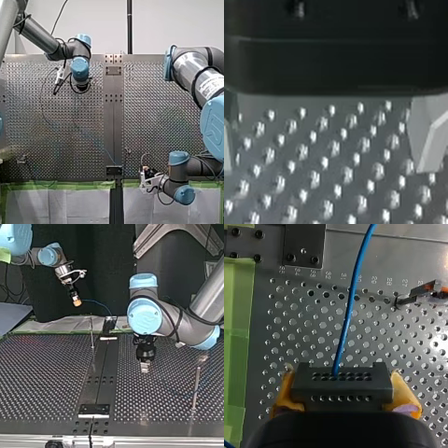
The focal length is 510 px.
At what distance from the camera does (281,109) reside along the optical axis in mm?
302

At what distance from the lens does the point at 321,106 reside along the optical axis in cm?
31.4

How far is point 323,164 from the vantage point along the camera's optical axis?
28.4 cm

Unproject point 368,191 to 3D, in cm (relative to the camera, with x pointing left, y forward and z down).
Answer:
(-1.8, 27.6, 4.3)

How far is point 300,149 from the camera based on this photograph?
11.25 inches

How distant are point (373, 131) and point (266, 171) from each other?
77 millimetres

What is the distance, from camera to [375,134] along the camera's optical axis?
1.015 ft

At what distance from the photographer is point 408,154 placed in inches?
11.94

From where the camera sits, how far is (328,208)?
0.855 ft

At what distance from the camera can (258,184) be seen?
10.21 inches

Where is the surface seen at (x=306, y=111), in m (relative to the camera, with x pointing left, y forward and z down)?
(0.018, 0.307, -0.001)

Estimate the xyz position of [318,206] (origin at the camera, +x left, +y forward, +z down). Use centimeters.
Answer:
(0.9, 26.0, 4.9)

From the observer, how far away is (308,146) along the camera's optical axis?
288mm
